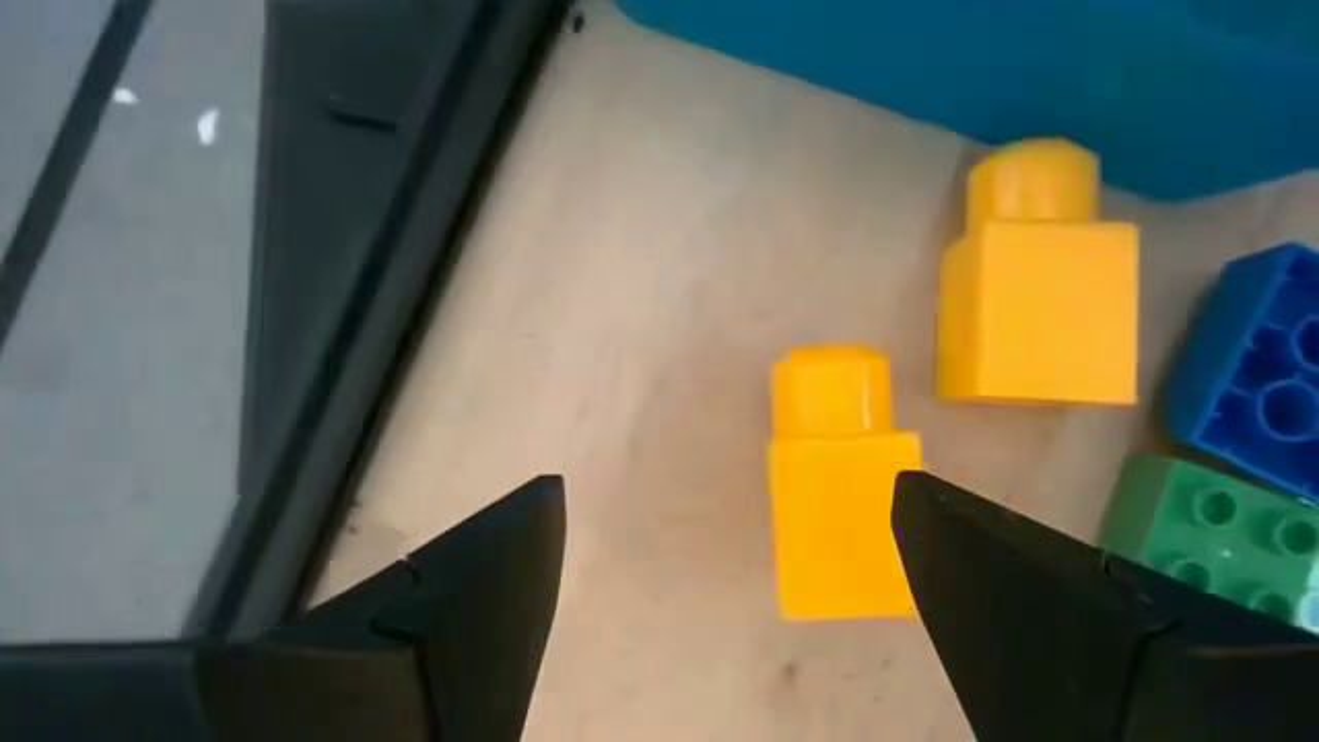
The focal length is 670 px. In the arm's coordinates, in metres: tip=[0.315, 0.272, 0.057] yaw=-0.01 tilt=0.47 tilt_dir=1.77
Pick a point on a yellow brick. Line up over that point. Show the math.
Yellow brick: at (839, 485)
Going straight down, the gripper lands at: (731, 479)
Error right in the picture ≈ 0.023 m
Error up in the picture ≈ 0.000 m
Picture right, in the arm's axes = (cos(yaw), sin(yaw)) = (cos(-0.01), sin(-0.01)) = (1.000, -0.010)
Picture up, in the arm's axes = (-sin(yaw), cos(yaw)) = (0.010, 1.000)
Move = error right · picture right + error up · picture up = 0.023 · (1.000, -0.010) + 0.000 · (0.010, 1.000) = (0.023, 0.000) m
Goal = tip + move = (0.315, 0.272) + (0.023, 0.000) = (0.338, 0.272) m
Distance to move = √(0.023² + 0.000²) = 0.023 m
Lined up to begin with (within 0.02 m)? 0.023 ≥ 0.02, so no
